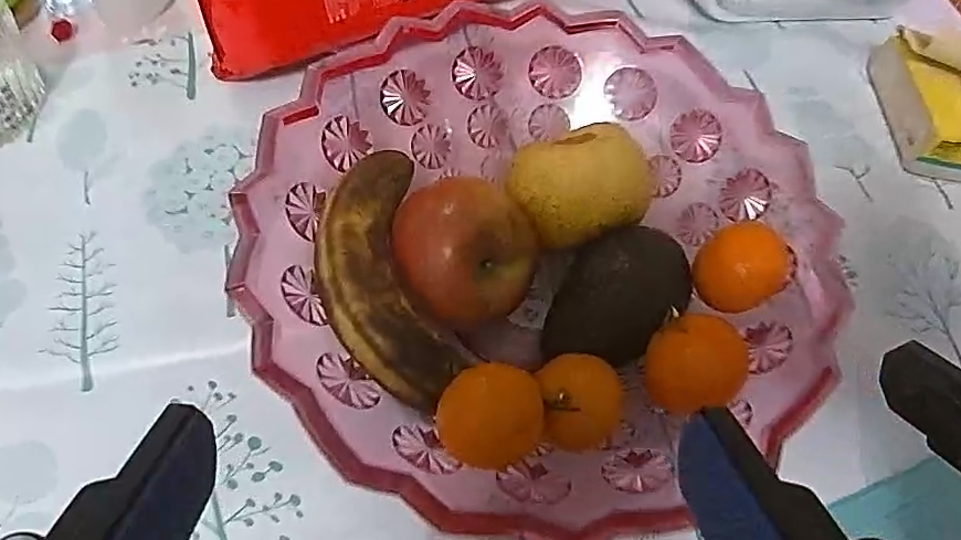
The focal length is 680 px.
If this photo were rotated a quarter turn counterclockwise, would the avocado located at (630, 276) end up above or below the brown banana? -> above
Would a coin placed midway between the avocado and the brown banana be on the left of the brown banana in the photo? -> no
